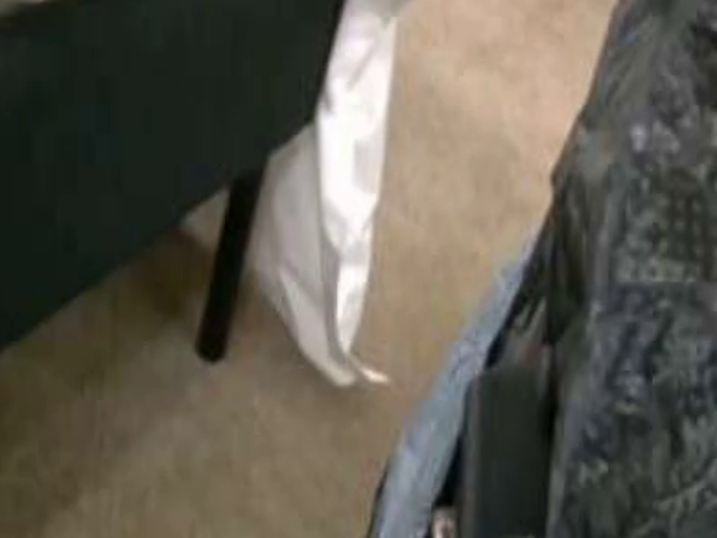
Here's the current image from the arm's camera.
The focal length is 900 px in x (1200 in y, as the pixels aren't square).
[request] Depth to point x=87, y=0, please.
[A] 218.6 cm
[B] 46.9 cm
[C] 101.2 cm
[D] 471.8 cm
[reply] B
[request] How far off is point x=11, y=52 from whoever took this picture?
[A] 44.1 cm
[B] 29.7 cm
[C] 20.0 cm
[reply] A
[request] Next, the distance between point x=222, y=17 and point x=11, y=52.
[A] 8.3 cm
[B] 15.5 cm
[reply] B
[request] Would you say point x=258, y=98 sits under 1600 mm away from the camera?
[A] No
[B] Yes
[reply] B
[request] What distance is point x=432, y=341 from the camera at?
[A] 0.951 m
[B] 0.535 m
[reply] A
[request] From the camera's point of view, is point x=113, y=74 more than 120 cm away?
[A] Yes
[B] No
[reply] B
